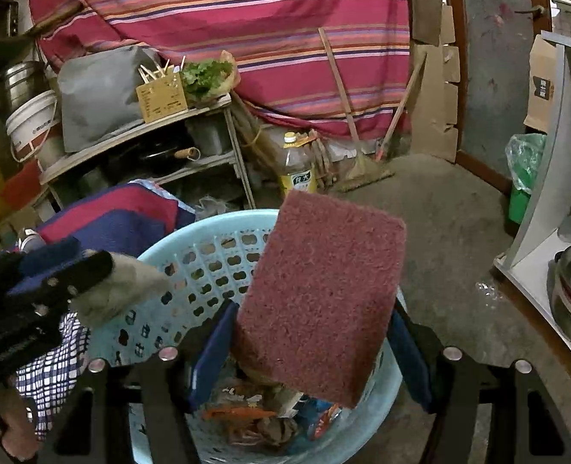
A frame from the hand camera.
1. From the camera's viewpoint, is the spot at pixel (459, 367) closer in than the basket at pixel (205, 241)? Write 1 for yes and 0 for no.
1
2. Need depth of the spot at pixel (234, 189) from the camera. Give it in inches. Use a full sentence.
The spot at pixel (234, 189) appears at a camera distance of 44.1 inches.
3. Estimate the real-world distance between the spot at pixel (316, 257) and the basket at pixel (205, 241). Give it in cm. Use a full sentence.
Measured in 3D, the distance from the spot at pixel (316, 257) to the basket at pixel (205, 241) is 19.1 centimetres.
